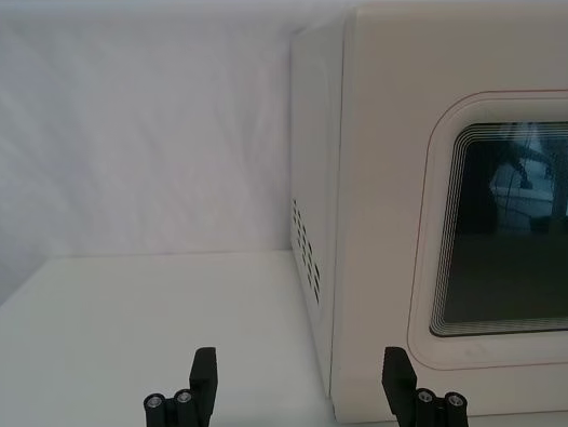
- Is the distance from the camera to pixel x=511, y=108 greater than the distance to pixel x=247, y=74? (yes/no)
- No
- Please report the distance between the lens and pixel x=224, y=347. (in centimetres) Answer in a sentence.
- It's 37.1 centimeters away.
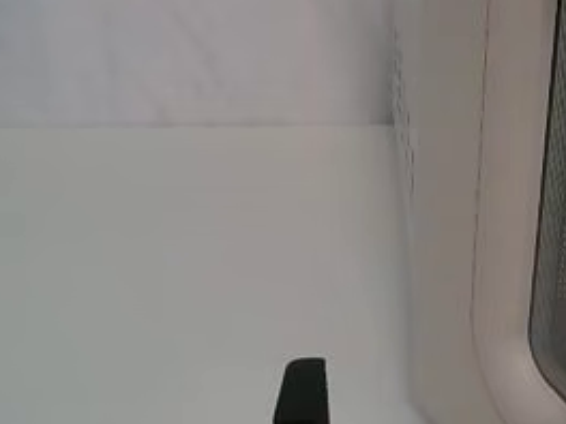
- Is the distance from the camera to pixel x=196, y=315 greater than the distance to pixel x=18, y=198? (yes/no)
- No
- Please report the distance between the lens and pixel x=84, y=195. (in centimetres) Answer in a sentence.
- It's 51.3 centimeters away.
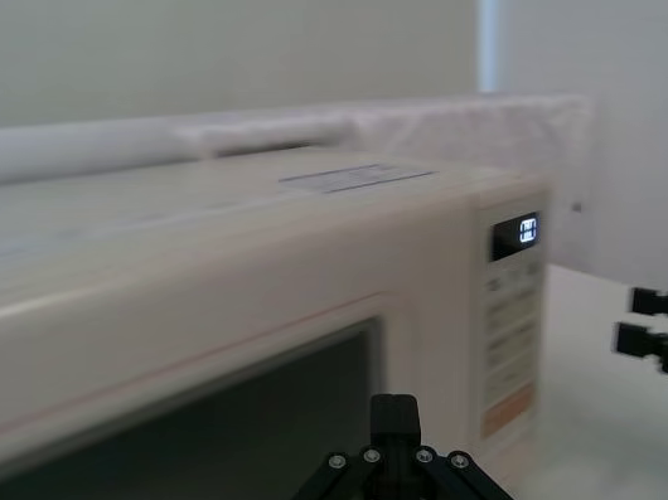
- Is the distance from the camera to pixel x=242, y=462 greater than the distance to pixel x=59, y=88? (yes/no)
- No
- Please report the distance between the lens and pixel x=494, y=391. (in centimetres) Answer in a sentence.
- It's 33.3 centimeters away.
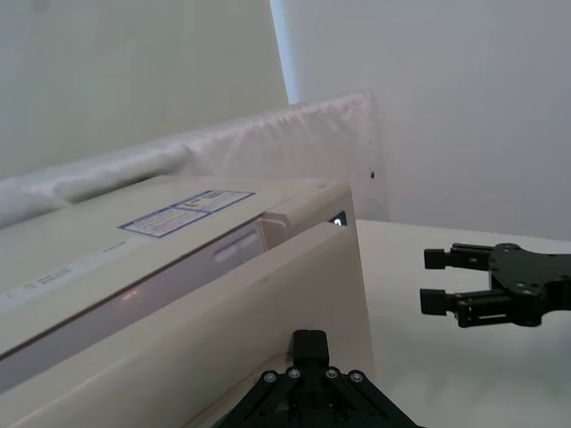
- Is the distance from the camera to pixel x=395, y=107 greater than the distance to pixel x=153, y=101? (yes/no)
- Yes
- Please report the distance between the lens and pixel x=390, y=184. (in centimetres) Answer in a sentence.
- It's 92.2 centimeters away.
